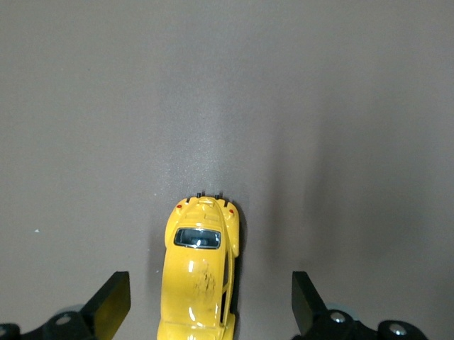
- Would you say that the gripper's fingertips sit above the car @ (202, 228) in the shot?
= no
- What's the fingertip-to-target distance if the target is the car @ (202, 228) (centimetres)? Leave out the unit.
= 3.9
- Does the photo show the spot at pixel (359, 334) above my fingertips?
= no
